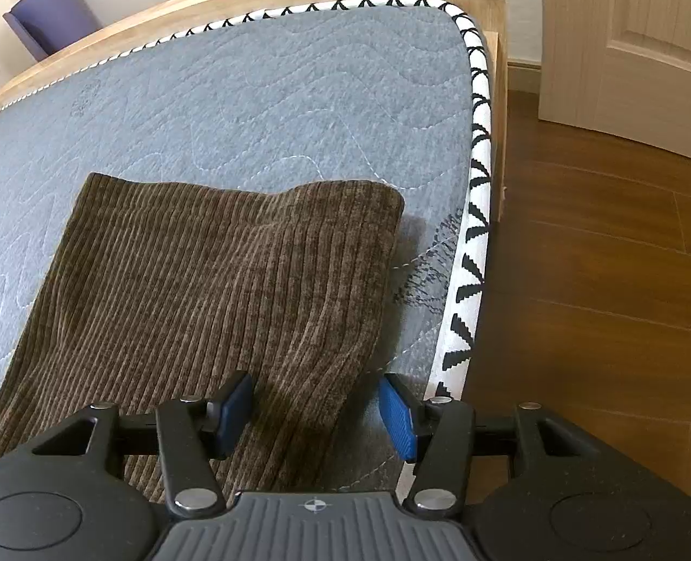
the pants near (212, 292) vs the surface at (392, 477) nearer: surface at (392, 477)
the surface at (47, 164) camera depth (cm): 40.0
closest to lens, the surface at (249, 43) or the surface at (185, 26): surface at (249, 43)
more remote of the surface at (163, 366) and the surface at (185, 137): surface at (185, 137)
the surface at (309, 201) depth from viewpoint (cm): 18.9
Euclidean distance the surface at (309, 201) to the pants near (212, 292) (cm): 6.4
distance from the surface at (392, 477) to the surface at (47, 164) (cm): 53.2
